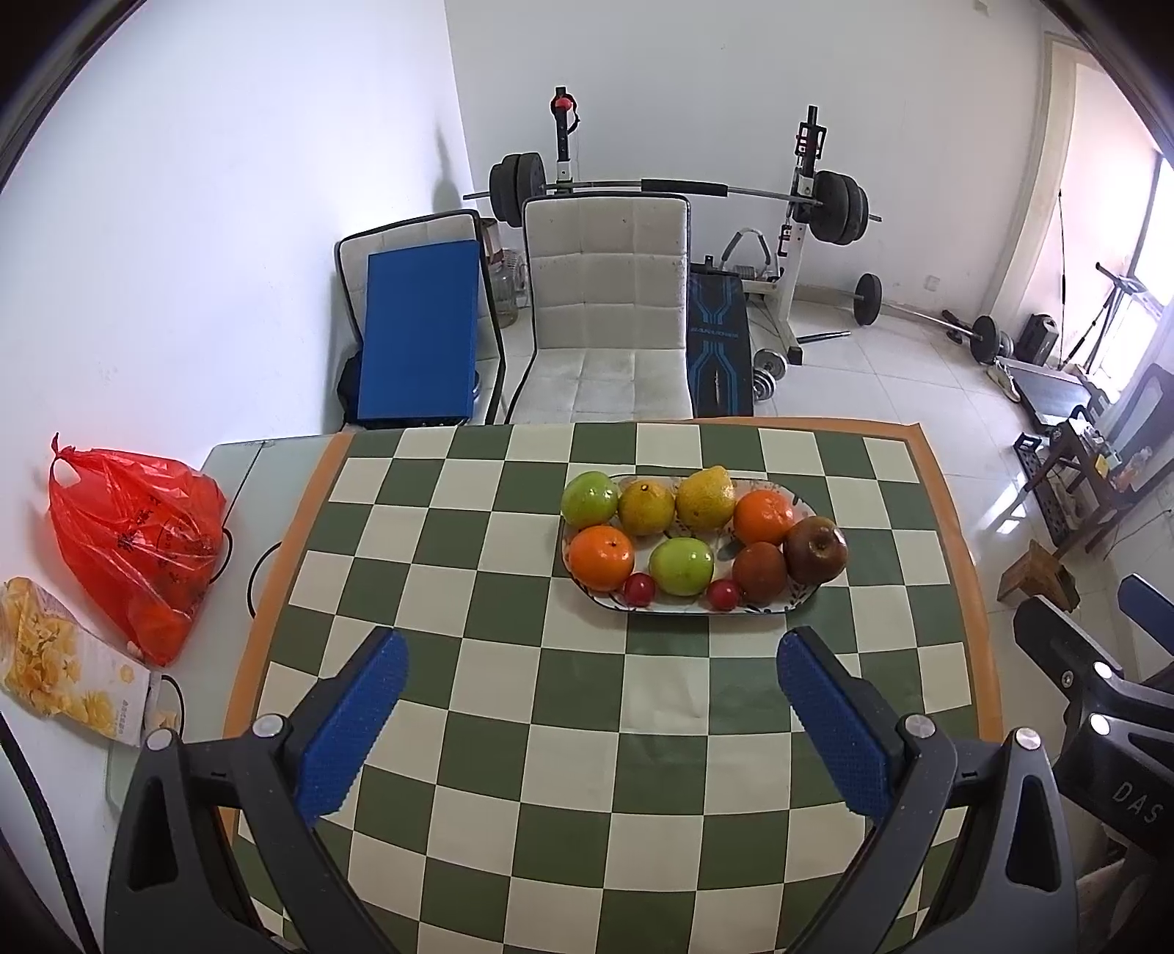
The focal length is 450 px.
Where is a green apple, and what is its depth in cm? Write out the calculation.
Pixel: (682, 561)
Endpoints: (649, 566), (714, 566)
Size in the image = 714 - 649 = 65 px
Actual size ≈ 5.8 cm
Distance = focal length * actual size / size in the image = 450 * 5.8 / 65 = 40.2 cm
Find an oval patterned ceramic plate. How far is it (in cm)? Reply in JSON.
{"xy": [662, 601], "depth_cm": 40.7}
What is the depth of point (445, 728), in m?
0.360
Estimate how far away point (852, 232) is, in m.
1.306
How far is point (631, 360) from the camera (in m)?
1.104
